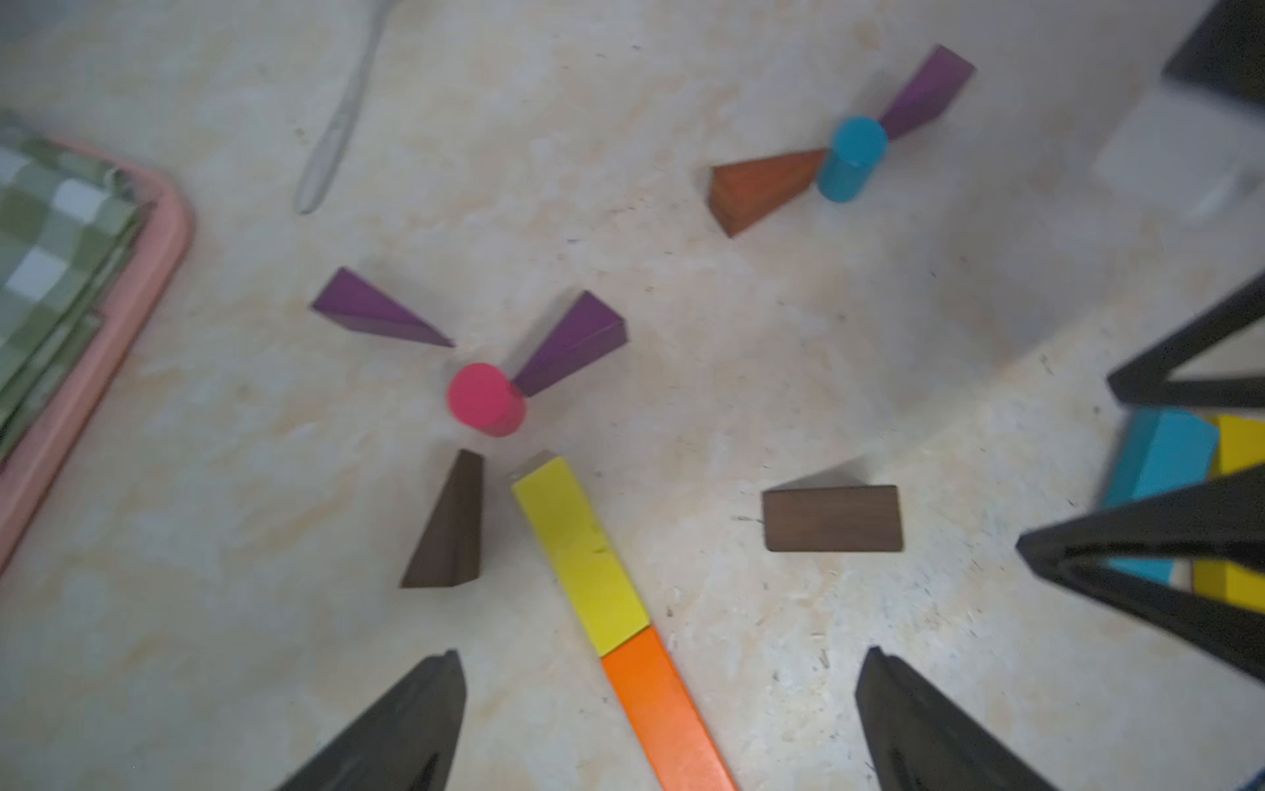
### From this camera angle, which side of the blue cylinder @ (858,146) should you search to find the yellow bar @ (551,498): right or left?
left

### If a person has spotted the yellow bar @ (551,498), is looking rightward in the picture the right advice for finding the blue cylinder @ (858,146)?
yes

